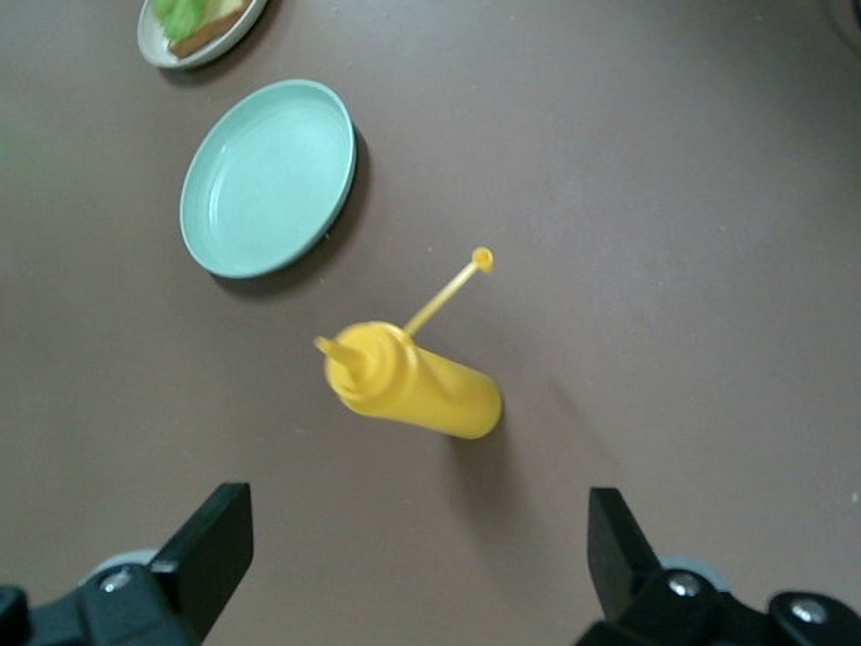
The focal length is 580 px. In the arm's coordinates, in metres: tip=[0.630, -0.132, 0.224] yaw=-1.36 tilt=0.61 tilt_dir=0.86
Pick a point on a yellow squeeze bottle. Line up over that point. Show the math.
Yellow squeeze bottle: at (381, 375)
Spot straight below the gripper: (585, 499)
Error right in the picture ≈ -0.063 m
Error up in the picture ≈ 0.056 m
Picture right, in the arm's axes = (cos(yaw), sin(yaw)) = (cos(-1.36), sin(-1.36)) = (0.209, -0.978)
Picture up, in the arm's axes = (-sin(yaw), cos(yaw)) = (0.978, 0.209)
Move = error right × picture right + error up × picture up = -0.063 × (0.209, -0.978) + 0.056 × (0.978, 0.209) = (0.042, 0.073) m
New position = tip + move = (0.630, -0.132) + (0.042, 0.073) = (0.672, -0.059) m
Distance to move = √(0.042² + 0.073²) = 0.084 m
Already lined up (within 0.02 m)? 0.084 ≥ 0.02, so no
